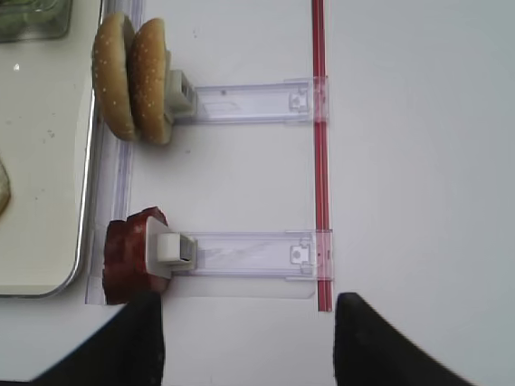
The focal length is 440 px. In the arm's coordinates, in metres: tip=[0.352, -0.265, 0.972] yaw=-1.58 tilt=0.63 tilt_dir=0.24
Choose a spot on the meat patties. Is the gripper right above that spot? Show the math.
Meat patties: pixel (129, 254)
Going straight down, the gripper lands at: (296, 313)
Offset right in the image: about -0.105 m
Offset up in the image: about 0.037 m
Image right, in the arm's axes = (cos(yaw), sin(yaw)) = (cos(-1.58), sin(-1.58)) = (-0.009, -1.000)
Image up, in the arm's axes = (-sin(yaw), cos(yaw)) = (1.000, -0.009)
Move = offset right * image right + offset up * image up = -0.105 * (-0.009, -1.000) + 0.037 * (1.000, -0.009) = (0.038, 0.105) m
Target = tip + move = (0.352, -0.265) + (0.038, 0.105) = (0.390, -0.160) m
Length of the move = sqrt(0.038^2 + 0.105^2) = 0.112 m
Lined up (within 0.02 m)? 0.112 >= 0.02, so no
